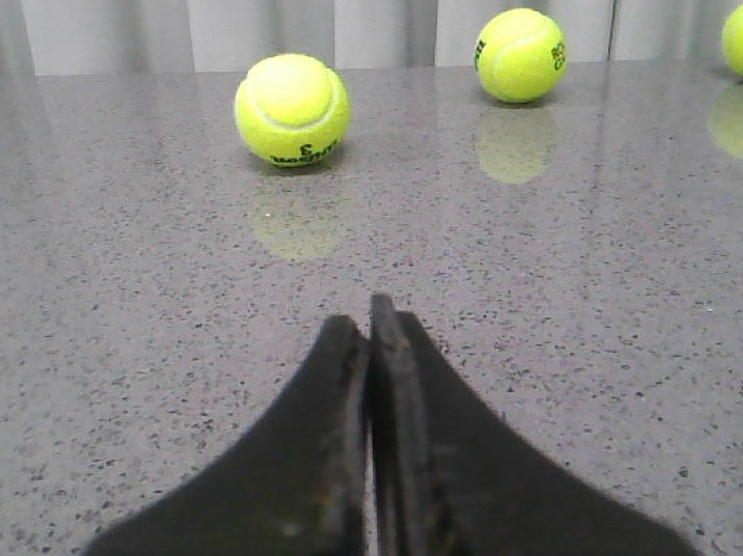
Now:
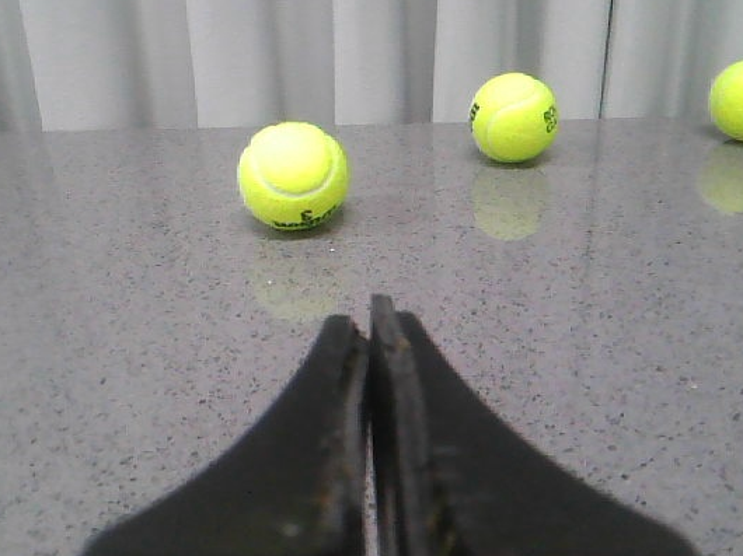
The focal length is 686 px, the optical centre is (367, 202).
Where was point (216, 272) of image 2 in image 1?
[213, 206]
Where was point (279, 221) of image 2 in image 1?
[278, 157]
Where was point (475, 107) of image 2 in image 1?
[481, 44]
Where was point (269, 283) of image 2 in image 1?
[268, 216]
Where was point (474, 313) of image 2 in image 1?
[480, 242]
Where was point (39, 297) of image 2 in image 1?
[31, 229]
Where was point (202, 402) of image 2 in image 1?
[198, 326]
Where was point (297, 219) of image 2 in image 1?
[297, 153]
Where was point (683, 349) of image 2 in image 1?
[697, 274]
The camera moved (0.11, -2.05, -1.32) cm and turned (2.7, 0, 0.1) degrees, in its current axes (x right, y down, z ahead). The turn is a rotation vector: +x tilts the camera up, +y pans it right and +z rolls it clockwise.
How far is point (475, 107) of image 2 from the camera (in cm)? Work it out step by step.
Match in image 1: (481, 44)
Lens distortion: small
Corrected for the turn = (481, 44) rotated by (-2.7, 0, -0.1) degrees = (480, 78)
Shift in y = 78 - 107 = -29 px
Pixels from centre = 78 - 202 = -124 px
Depth = (focal length * move down - pixels from centre * move ahead) / shift = (686 * (-2.05) - (-124) * (-1.32)) / (-29) = (-1406.3 - 163.68) / (-29) = -1569.98 / (-29) = 54.1 cm
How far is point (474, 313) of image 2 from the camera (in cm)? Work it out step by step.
Match in image 1: (480, 242)
Lens distortion: small
Corrected for the turn = (480, 242) rotated by (-2.7, 0, -0.1) degrees = (481, 274)
Shift in y = 274 - 313 = -39 px
Pixels from centre = 274 - 202 = 72 px
Depth = (focal length * move down - pixels from centre * move ahead) / shift = (686 * (-2.05) - 72 * (-1.32)) / (-39) = (-1406.3 - (-95.04)) / (-39) = -1311.26 / (-39) = 33.6 cm
